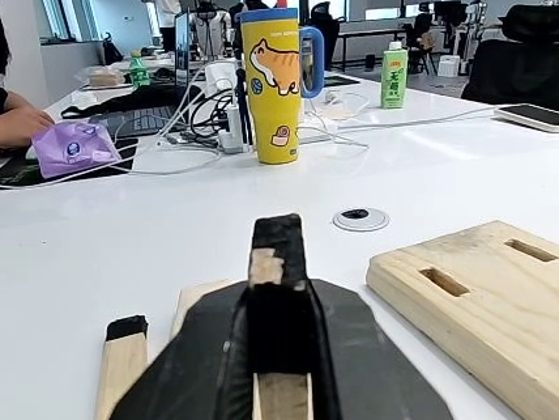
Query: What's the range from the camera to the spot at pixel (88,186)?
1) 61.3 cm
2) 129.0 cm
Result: 1
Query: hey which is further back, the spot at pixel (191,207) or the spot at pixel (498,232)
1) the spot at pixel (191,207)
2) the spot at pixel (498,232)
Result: 1
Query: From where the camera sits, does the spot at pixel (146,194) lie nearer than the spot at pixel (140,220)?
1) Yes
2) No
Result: 2
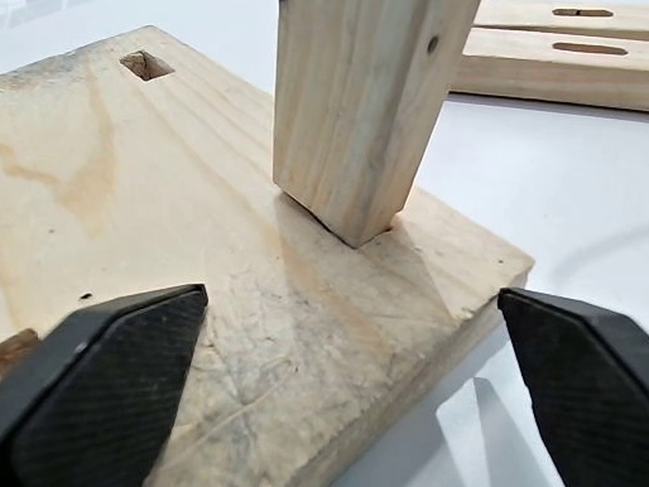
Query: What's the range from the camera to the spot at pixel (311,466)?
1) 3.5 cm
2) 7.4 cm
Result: 2
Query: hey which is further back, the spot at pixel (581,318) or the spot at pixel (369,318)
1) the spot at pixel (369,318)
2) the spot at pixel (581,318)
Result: 1
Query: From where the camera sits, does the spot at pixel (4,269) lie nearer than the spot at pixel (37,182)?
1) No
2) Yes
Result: 2
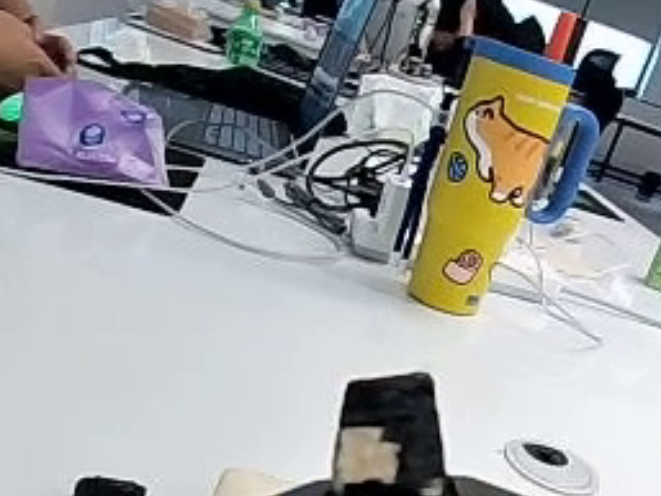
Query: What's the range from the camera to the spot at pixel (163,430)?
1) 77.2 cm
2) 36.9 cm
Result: 2
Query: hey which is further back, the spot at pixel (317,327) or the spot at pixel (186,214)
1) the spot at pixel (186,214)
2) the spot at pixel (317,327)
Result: 1
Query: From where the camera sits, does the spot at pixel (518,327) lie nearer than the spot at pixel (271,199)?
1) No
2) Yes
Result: 2
